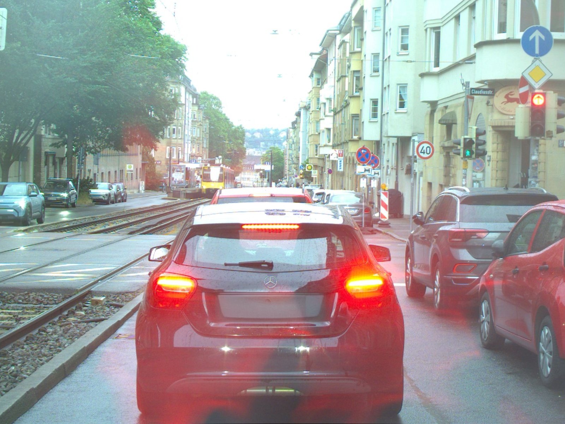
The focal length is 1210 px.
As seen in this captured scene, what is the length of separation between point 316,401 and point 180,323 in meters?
0.98

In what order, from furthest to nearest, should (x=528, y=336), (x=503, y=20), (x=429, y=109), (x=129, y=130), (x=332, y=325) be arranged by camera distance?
(x=129, y=130), (x=429, y=109), (x=503, y=20), (x=528, y=336), (x=332, y=325)

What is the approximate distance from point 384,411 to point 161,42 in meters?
68.5

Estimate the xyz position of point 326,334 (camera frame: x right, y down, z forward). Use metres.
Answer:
(0.28, 0.76, 7.62)

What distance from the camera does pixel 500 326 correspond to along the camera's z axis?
37.9 feet

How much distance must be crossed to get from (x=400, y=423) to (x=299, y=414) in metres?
0.66

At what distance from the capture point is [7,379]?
31.5ft

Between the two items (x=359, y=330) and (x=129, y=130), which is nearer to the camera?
(x=359, y=330)

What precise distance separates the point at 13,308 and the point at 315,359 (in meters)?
9.26

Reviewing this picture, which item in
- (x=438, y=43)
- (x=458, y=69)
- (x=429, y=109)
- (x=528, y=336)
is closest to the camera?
(x=528, y=336)

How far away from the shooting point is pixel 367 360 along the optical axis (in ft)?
24.8

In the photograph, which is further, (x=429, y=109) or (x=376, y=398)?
(x=429, y=109)

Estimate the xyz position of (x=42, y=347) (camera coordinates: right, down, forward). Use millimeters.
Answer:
(-2357, 1323, 11924)

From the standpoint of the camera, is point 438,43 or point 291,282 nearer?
point 291,282

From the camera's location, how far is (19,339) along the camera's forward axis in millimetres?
11962

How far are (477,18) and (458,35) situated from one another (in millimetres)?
4583

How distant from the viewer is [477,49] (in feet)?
136

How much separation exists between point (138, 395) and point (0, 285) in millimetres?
10241

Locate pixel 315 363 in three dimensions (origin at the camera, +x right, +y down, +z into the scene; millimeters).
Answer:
(208, 935, 7524)

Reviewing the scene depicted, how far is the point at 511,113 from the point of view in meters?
34.9

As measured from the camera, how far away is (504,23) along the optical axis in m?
34.9

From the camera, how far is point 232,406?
308 inches

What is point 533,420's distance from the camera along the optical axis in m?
8.22
